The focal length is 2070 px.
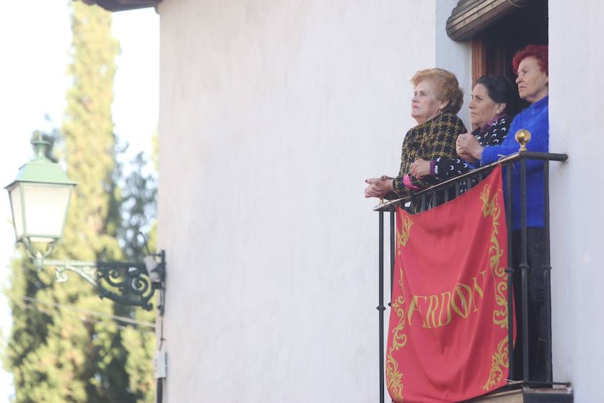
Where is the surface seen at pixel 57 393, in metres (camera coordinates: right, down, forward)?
(-4.26, 3.34, 36.11)

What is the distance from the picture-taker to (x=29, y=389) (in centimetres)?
3629

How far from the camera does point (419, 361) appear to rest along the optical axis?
10.4 metres

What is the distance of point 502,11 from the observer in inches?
437

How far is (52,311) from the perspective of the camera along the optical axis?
37.0m

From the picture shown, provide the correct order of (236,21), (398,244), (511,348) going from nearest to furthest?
(511,348)
(398,244)
(236,21)

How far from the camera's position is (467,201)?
389 inches

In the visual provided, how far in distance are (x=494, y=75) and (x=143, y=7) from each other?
1094 cm

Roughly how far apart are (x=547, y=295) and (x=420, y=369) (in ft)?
4.53

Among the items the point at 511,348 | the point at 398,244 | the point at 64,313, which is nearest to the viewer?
the point at 511,348

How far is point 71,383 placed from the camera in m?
36.7

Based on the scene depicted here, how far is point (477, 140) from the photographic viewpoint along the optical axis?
9.88m

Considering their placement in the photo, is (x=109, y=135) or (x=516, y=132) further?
(x=109, y=135)

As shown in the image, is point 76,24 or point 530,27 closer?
point 530,27

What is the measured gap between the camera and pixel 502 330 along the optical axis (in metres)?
9.20

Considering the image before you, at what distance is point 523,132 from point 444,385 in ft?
4.87

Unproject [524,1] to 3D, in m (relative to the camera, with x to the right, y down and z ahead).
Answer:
(1.16, -1.05, 10.83)

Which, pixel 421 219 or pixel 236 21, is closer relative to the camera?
pixel 421 219

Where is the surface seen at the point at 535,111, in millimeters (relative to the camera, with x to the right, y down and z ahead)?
(1127, -435, 9989)

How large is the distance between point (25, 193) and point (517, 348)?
28.7 feet

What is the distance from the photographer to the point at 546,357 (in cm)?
910

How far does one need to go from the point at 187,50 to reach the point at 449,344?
9.60 meters

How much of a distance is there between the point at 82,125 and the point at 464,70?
28475 mm
